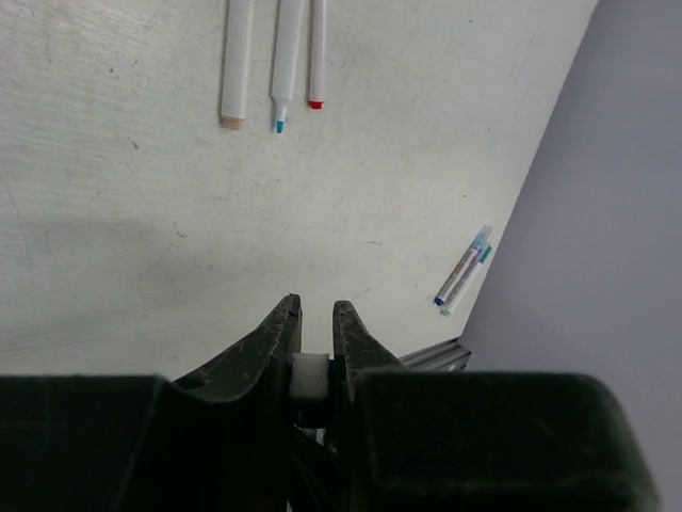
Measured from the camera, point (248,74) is 23cm away.
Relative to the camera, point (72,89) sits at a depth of 18cm.
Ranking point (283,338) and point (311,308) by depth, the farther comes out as point (311,308).
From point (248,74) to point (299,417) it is 19cm.
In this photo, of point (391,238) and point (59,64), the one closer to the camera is point (59,64).
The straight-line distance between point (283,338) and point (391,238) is 32cm.
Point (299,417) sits 11cm from the camera.
